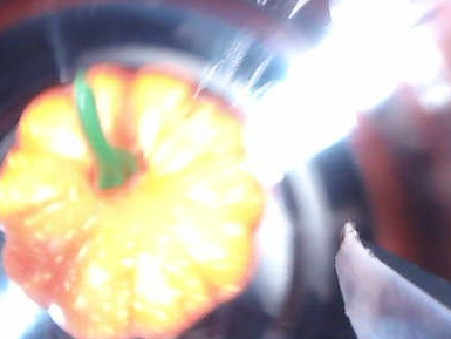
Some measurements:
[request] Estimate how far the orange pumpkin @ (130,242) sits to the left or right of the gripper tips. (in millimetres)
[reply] left: 6 mm
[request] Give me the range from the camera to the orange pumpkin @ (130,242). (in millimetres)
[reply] approx. 136 mm
